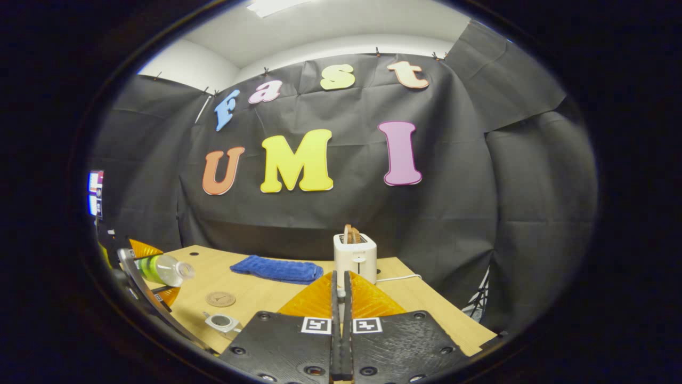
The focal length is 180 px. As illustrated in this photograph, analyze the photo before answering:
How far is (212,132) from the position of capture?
874 millimetres

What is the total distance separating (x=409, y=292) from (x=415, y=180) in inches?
17.83

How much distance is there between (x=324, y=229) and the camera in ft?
2.291

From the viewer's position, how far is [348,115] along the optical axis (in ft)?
2.436

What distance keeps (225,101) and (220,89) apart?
369 millimetres

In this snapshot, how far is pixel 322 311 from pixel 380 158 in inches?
26.07

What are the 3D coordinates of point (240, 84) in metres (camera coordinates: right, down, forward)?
(-0.843, -1.040, 0.935)

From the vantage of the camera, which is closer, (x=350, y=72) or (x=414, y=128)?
(x=414, y=128)

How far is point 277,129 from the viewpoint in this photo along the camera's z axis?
0.788m

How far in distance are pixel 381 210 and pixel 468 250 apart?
42.8 centimetres

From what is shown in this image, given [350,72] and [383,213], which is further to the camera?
[350,72]

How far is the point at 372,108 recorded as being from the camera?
28.41 inches

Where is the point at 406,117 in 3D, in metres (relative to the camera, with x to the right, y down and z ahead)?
(0.287, -0.398, 0.661)

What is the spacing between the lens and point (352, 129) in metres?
0.723

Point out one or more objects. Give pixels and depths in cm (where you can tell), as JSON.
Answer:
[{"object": "bottle", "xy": [160, 269]}, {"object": "teapot", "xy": [222, 321]}, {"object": "wooden table", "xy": [428, 305], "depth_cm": 30.3}, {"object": "blue cloth", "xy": [277, 269], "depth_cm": 56.7}, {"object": "lit screen", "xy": [96, 197]}, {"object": "white toaster", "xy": [355, 257], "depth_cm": 44.7}]

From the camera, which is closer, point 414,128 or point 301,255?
point 414,128

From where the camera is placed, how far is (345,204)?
0.689 meters

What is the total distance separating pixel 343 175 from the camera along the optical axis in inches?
27.64
